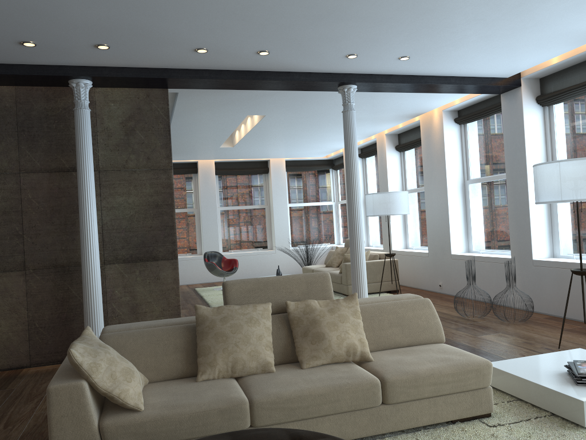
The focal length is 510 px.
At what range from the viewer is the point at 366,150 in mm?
11714

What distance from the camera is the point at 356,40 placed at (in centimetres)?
479

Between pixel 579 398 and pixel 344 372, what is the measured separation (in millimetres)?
1381

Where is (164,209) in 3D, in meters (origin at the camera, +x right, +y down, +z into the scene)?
(-1.42, -0.11, 5.63)

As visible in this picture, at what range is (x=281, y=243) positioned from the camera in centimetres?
1301

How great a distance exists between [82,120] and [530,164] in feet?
17.6

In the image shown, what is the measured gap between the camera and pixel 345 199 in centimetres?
1328

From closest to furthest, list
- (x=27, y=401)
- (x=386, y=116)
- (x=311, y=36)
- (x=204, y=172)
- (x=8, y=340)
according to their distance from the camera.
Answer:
(x=27, y=401) < (x=311, y=36) < (x=8, y=340) < (x=386, y=116) < (x=204, y=172)

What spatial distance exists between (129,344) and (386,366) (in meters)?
1.61

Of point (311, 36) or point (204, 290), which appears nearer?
point (311, 36)

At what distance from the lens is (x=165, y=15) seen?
3.98 metres

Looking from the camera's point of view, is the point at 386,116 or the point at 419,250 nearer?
the point at 386,116

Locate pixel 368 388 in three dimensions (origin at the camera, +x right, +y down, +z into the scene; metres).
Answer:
(0.44, 0.97, 2.94)

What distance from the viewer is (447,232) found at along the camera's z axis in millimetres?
8247

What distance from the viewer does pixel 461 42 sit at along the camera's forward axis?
197 inches

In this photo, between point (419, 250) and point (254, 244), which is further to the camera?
point (254, 244)

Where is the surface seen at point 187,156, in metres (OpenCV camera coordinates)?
(-2.38, -1.45, 11.50)

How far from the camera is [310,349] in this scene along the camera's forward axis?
3252mm

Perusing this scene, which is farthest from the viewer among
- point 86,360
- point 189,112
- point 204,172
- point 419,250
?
point 204,172

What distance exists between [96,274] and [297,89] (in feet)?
9.99

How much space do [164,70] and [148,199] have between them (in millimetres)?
1390

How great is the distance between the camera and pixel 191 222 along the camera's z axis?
1271 centimetres

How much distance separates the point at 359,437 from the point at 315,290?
1.05 metres
